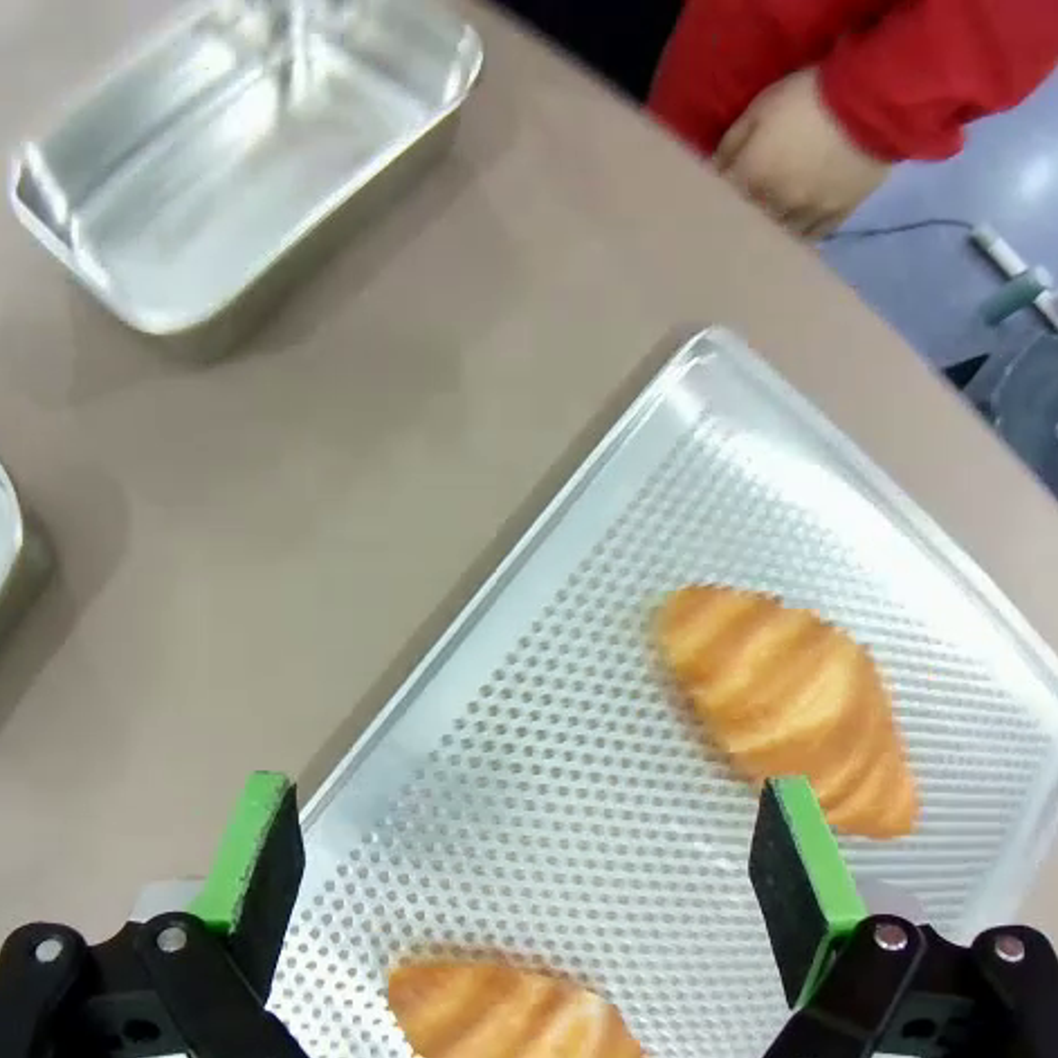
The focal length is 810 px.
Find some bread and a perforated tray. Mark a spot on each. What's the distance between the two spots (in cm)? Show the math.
Bread: at (789, 695), depth ~ 28.9 cm
Perforated tray: at (535, 812), depth ~ 30.9 cm
Gap across the image ~ 10.6 cm
Depth gap = 30.9 - 28.9 = 2.0 cm
Total distance = sqrt(gap across the image**2 + depth gap**2) = sqrt(10.6**2 + 2.0**2) = 10.8 cm
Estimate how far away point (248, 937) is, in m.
0.09
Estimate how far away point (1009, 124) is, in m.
1.68
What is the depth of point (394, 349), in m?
0.33
